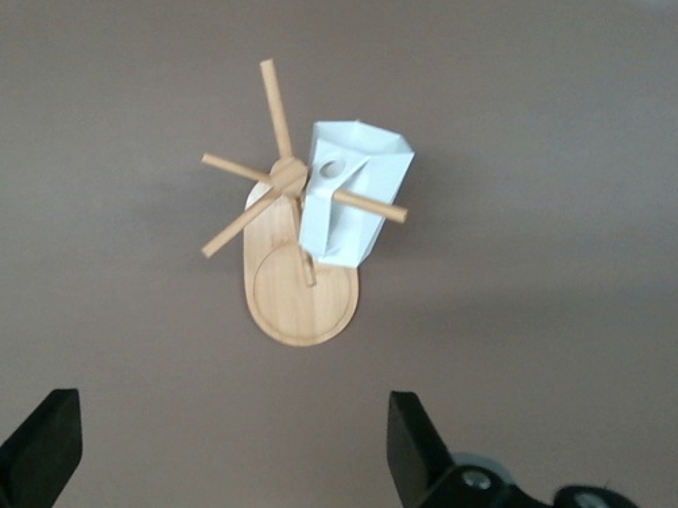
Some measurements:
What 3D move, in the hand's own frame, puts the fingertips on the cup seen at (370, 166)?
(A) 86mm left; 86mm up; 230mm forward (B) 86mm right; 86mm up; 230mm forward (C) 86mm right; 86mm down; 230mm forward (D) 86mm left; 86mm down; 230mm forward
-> (B) 86mm right; 86mm up; 230mm forward
